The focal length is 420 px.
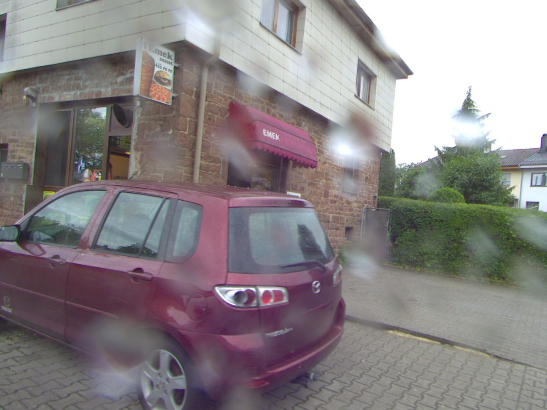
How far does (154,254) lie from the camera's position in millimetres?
3423

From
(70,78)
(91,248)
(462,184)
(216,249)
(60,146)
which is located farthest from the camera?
(462,184)

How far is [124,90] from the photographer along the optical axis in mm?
8345

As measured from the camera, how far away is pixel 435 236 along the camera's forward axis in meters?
11.9

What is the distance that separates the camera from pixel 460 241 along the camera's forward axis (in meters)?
11.5

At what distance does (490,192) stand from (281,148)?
12625mm

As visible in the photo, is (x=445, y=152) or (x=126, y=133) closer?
(x=126, y=133)

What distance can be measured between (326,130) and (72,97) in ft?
19.8

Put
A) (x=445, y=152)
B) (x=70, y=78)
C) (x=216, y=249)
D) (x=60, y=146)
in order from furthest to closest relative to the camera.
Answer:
1. (x=445, y=152)
2. (x=60, y=146)
3. (x=70, y=78)
4. (x=216, y=249)

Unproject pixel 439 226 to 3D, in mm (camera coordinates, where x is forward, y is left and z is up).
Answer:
(11920, -4973, -603)

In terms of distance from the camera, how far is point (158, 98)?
7.18m

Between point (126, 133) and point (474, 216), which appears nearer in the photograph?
point (126, 133)

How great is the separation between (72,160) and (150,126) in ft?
9.12

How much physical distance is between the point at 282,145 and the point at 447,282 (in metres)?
5.56

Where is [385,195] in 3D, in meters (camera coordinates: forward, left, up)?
(38.26, -10.62, 0.91)

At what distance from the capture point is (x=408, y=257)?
1233 centimetres

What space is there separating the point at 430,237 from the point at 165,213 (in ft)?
34.7

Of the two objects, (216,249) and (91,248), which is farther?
(91,248)

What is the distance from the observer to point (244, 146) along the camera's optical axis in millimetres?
8123

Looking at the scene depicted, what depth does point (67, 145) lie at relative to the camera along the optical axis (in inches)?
385

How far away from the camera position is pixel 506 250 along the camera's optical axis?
425 inches

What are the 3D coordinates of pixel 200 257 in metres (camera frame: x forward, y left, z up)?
(4.00, 0.67, -0.47)

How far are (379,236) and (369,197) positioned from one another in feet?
5.64
